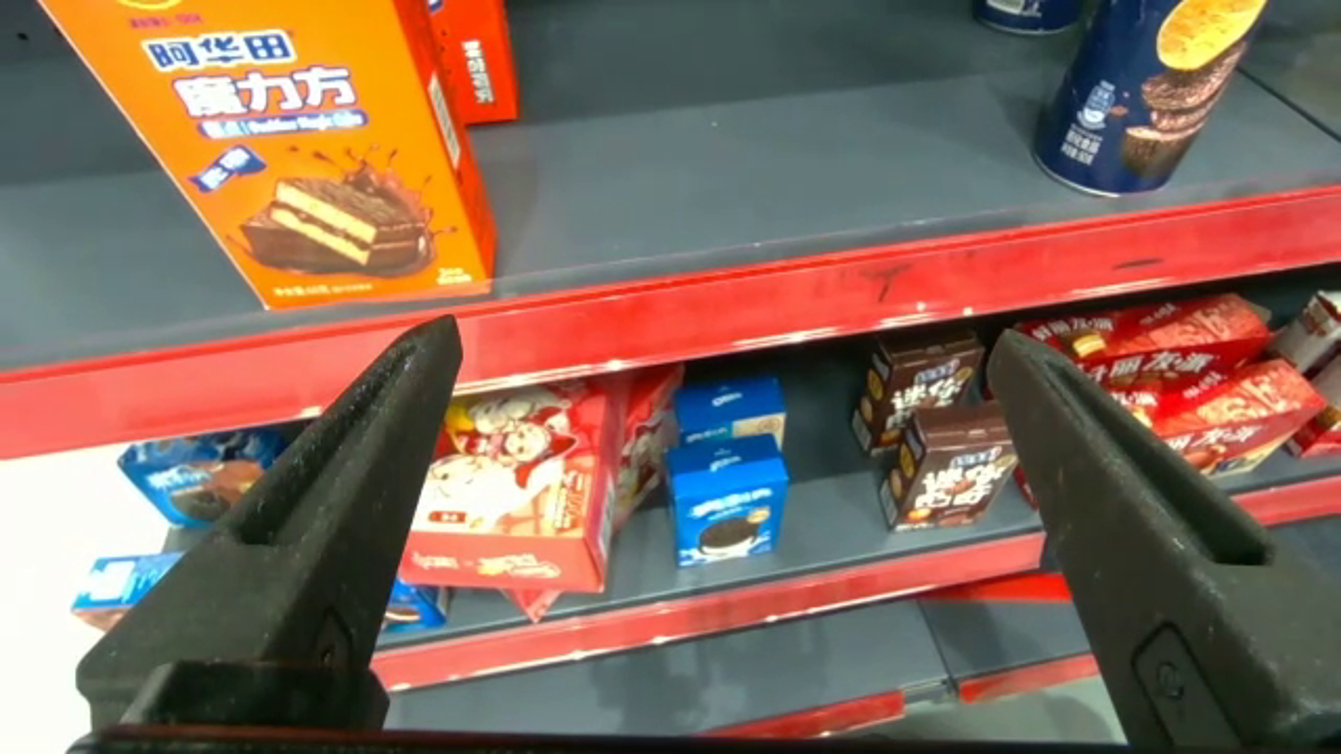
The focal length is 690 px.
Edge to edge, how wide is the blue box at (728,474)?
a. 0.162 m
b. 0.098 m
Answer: b. 0.098 m
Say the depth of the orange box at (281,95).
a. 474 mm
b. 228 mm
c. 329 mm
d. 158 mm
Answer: b. 228 mm
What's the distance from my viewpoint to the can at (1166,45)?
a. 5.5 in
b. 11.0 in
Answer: b. 11.0 in
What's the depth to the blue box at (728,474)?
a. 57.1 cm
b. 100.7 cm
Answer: a. 57.1 cm
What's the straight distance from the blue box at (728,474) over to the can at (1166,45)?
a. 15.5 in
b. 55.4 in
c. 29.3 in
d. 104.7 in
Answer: a. 15.5 in
